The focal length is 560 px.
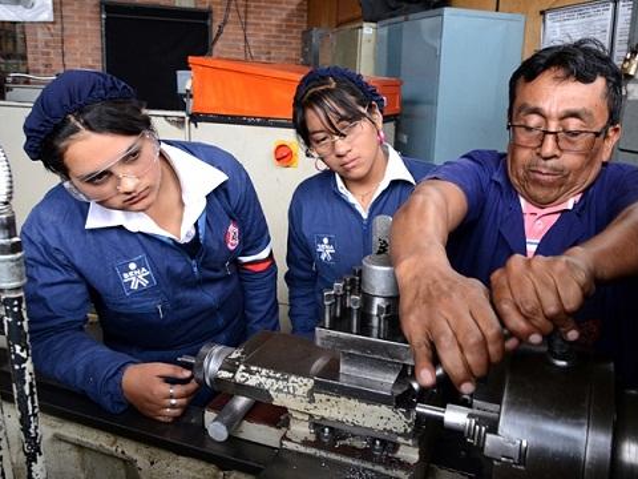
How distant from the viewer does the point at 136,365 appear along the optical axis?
106cm

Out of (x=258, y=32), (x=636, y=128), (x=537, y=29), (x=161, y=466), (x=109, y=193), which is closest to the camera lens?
(x=161, y=466)

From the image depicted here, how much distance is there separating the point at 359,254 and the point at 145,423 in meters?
0.71

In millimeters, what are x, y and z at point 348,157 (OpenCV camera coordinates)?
(76, -205, 1407)

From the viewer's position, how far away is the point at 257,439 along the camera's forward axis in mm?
911

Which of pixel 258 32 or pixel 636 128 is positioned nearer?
pixel 636 128

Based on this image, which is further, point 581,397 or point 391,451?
point 391,451

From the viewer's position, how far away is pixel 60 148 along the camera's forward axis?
3.55 feet

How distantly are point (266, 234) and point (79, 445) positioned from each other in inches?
27.3

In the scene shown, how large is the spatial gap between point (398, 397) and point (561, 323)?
0.21 metres

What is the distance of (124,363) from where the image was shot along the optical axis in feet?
3.52

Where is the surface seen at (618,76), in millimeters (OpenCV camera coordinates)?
(552, -300, 1002)

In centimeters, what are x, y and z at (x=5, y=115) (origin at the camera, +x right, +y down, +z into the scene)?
(-142, -56, 263)

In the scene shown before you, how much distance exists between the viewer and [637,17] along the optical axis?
193 cm

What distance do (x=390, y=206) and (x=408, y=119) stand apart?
1.63 m

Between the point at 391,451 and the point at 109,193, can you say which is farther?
the point at 109,193

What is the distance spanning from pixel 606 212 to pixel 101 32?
19.3ft

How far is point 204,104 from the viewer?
90.9 inches

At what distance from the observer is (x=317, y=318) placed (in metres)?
1.55

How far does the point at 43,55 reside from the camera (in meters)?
5.80

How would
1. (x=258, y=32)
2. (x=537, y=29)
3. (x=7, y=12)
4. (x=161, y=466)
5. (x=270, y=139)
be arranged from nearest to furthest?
(x=161, y=466) < (x=270, y=139) < (x=537, y=29) < (x=7, y=12) < (x=258, y=32)

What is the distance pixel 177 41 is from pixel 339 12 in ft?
5.69

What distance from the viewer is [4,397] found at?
1035 millimetres
